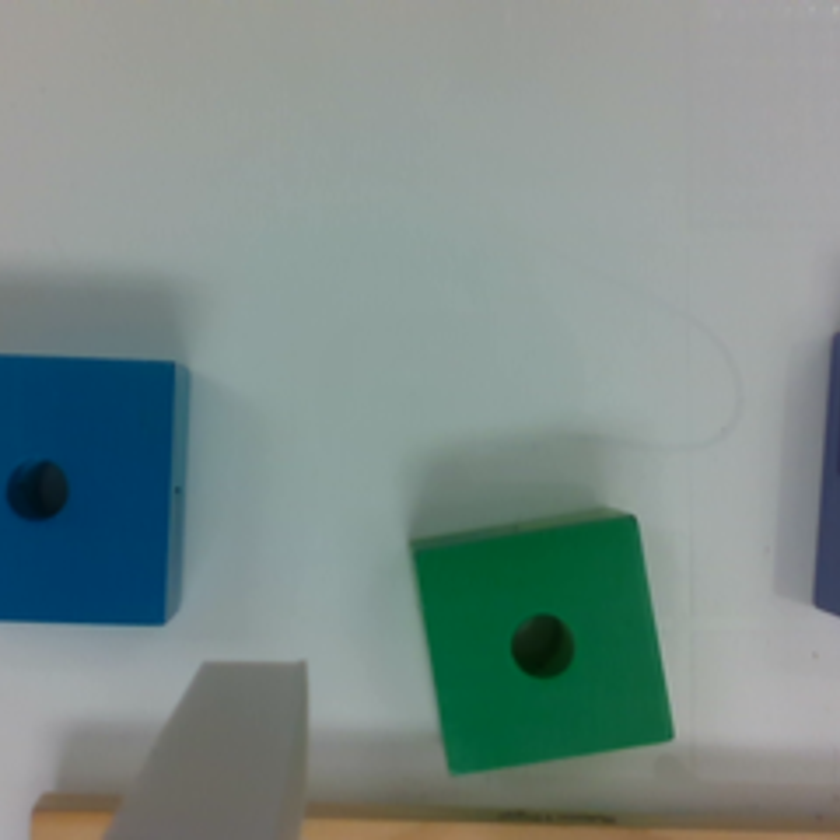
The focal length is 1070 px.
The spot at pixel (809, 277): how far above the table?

0 mm

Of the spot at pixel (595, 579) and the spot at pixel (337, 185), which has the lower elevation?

the spot at pixel (337, 185)

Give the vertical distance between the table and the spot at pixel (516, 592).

29 mm

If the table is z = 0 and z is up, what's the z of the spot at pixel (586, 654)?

30 mm

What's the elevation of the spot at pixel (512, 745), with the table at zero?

29 mm

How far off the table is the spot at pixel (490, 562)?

28 mm

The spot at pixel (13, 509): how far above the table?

28 mm

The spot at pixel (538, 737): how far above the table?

29 mm

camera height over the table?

308 mm

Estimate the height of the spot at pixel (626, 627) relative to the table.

30 mm

